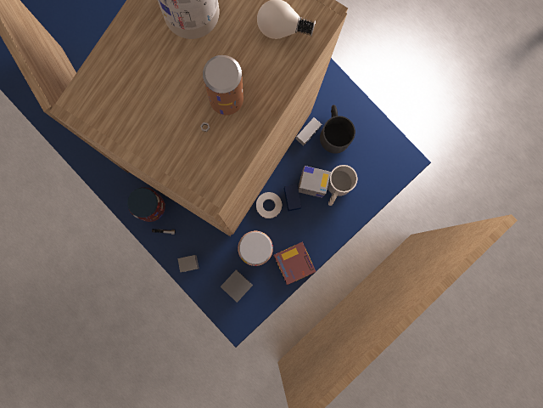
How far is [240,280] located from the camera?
155.3 centimetres

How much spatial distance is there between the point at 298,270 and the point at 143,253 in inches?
40.33

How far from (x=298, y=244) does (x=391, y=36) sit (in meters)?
1.305

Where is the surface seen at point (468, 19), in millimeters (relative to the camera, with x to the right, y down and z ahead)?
(804, -752, 2569)

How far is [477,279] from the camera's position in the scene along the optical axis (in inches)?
97.11

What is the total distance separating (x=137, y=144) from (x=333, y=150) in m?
0.741

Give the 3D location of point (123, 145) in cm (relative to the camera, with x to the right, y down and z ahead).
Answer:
(-22.9, -9.0, 97.3)

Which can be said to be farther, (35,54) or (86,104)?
(35,54)

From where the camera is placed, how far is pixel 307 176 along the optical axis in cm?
155.3

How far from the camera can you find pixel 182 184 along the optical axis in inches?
38.20

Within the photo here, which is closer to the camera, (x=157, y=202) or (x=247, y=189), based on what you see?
(x=247, y=189)

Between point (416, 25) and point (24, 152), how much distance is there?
1.645 metres

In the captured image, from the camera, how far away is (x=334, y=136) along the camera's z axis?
1.648 m

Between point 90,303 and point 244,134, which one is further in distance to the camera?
point 90,303

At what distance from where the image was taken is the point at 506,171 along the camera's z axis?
251.2 centimetres

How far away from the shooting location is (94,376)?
2.392 meters

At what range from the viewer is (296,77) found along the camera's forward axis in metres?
0.991
